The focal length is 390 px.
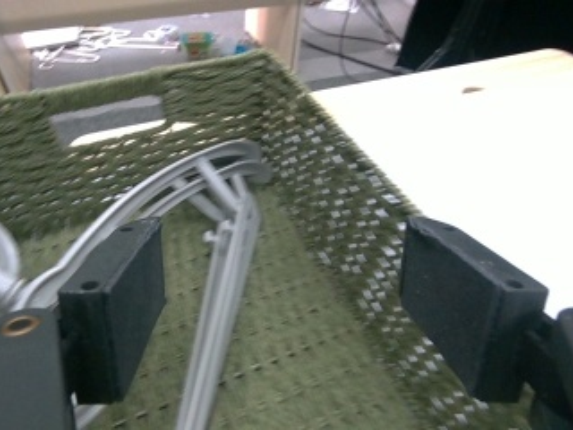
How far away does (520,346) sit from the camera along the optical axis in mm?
75

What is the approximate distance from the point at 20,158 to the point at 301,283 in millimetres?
231

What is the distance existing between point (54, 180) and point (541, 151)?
1.604 ft

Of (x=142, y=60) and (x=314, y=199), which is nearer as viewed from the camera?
(x=314, y=199)

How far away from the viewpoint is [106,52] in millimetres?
1796

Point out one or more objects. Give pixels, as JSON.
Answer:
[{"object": "hangers", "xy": [222, 242]}]

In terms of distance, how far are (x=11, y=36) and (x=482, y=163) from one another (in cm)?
177.7

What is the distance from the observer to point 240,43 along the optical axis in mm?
1919

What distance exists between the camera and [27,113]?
0.829 ft

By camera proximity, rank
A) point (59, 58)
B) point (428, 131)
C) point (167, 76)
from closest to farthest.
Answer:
point (167, 76), point (428, 131), point (59, 58)

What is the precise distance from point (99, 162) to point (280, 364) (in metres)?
0.211

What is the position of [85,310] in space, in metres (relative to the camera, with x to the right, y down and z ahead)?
(-0.035, 0.017, 0.065)

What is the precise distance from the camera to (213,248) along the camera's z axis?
30.3cm

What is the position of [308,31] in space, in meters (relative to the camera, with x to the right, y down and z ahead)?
(0.114, -0.967, 2.052)

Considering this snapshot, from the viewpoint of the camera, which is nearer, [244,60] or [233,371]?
[233,371]

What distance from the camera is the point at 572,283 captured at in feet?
1.061

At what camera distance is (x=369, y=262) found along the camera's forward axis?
248 mm

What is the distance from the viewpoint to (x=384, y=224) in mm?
227
